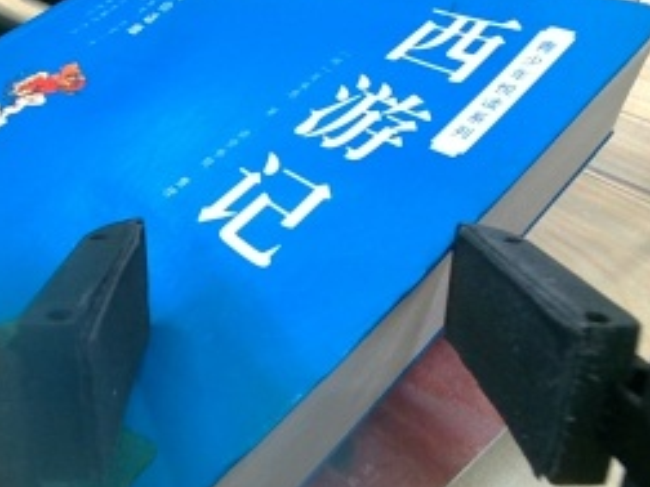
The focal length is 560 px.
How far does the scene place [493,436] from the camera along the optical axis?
14.0cm

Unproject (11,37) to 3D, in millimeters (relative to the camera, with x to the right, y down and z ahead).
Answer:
(-107, -71, 177)

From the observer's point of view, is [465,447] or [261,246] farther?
[465,447]

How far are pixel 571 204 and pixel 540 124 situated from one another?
134 millimetres

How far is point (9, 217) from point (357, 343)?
81 mm

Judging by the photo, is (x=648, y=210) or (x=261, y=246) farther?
(x=648, y=210)

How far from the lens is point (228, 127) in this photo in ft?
0.443

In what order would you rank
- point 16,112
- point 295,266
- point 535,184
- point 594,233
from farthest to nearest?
point 594,233
point 16,112
point 535,184
point 295,266

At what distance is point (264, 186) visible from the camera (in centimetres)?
11.5

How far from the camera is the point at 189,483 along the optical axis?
75mm

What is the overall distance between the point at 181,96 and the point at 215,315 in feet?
0.264

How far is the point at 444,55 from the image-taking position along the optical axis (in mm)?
151

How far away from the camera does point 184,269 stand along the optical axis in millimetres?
98

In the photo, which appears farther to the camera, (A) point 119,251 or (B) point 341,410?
(B) point 341,410

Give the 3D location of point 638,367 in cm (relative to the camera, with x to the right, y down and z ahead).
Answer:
(3.8, 1.5, 7.4)

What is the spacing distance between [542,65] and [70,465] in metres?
0.132

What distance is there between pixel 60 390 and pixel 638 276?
0.214m

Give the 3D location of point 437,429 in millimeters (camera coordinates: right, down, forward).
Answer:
(26, 43, 137)

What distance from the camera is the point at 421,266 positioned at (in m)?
0.097

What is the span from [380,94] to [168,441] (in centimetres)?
9.6

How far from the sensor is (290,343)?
0.089m

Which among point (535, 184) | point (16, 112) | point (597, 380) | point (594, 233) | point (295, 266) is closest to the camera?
point (597, 380)

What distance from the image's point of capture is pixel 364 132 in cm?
12.7
